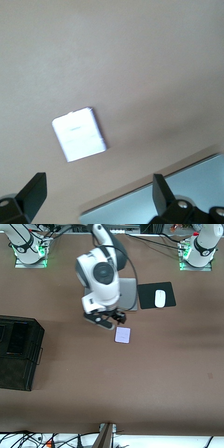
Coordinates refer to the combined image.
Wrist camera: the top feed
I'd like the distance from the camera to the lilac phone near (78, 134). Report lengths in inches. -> In camera coordinates, the lilac phone near (78, 134) has a depth of 13.1 inches.
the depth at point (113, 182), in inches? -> The depth of point (113, 182) is 13.8 inches.
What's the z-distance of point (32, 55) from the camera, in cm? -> Looking through the camera, point (32, 55) is about 32.5 centimeters away.
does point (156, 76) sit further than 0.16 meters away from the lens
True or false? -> true
